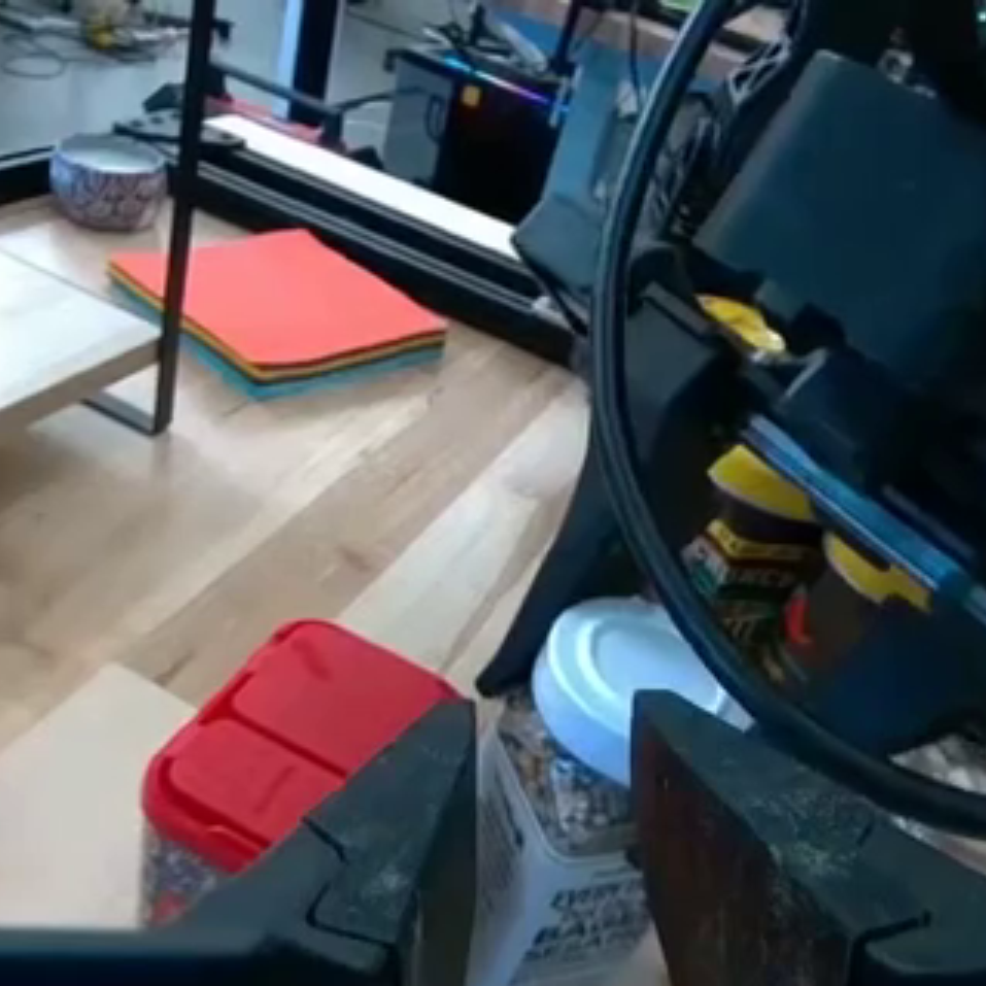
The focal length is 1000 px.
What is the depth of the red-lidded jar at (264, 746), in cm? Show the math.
Actual span ≈ 6.6 cm
Edge pixels: (145, 845), (384, 649)
Apparent span = sqrt((384 - 145)^2 + (845 - 649)^2) = 309 px
Depth = focal length * actual span / apparent span = 1000 * 6.6 / 309 = 21.4 cm
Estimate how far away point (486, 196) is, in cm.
236.6
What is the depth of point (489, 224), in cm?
70.5
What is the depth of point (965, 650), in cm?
16.9
